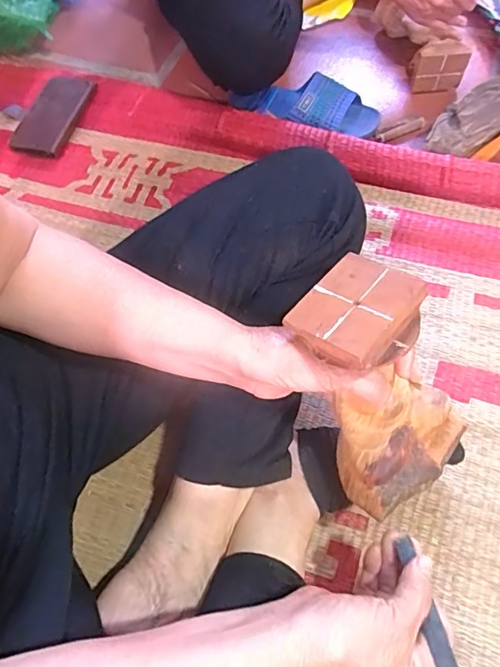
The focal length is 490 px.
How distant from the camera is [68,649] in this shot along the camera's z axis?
0.317 metres

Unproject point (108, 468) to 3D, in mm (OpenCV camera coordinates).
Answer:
(-142, 135, 517)

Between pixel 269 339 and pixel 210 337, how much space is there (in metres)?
0.042

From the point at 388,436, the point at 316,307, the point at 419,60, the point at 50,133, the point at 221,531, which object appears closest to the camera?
the point at 316,307

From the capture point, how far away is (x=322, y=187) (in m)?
0.376

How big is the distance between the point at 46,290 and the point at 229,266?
0.135m

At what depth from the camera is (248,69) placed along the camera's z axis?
2.028 ft

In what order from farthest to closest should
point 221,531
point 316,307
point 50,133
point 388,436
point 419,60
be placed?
1. point 50,133
2. point 419,60
3. point 221,531
4. point 388,436
5. point 316,307

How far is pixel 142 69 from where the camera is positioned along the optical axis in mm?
782

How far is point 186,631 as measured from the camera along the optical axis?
1.065 ft

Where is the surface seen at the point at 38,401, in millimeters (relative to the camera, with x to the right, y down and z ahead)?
(-159, 50, 384)

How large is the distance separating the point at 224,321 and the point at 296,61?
0.598 meters

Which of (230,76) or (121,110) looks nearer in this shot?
(230,76)

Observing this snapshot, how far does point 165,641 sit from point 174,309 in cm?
21.0

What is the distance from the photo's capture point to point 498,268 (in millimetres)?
558

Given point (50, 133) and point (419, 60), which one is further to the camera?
point (50, 133)

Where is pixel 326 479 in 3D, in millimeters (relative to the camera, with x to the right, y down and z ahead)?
(70, 130, 444)

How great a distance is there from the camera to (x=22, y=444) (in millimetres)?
360

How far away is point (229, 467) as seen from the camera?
41.4 cm

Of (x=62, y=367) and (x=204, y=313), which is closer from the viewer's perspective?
(x=204, y=313)

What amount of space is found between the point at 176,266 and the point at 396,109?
49.6 cm

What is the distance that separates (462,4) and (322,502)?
2.118 ft

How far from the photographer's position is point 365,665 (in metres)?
0.307
